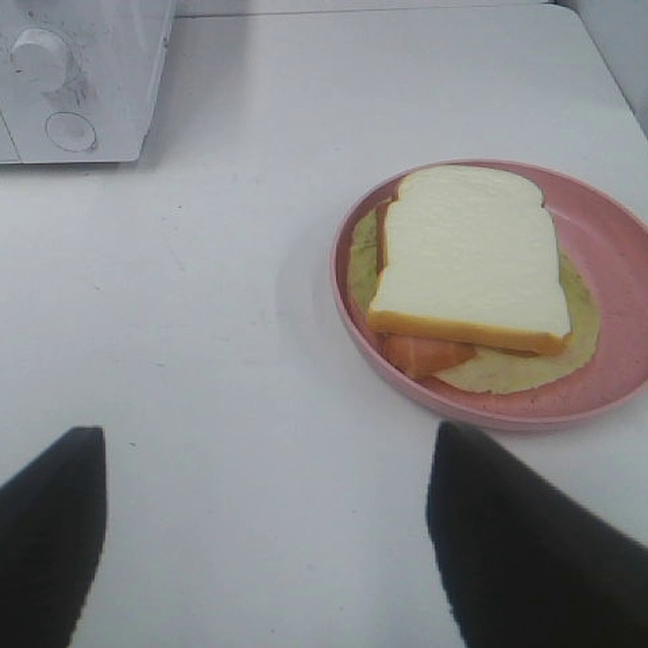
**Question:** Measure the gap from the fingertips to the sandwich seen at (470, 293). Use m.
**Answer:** 0.287 metres

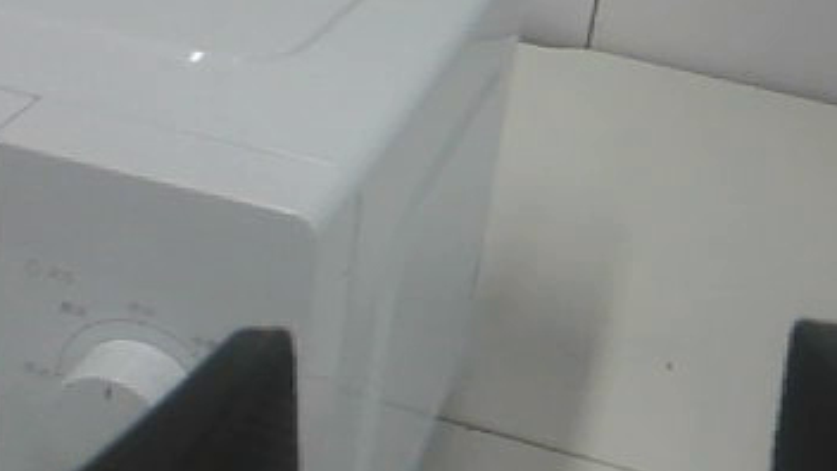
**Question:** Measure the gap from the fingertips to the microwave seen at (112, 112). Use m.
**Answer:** 0.249 metres

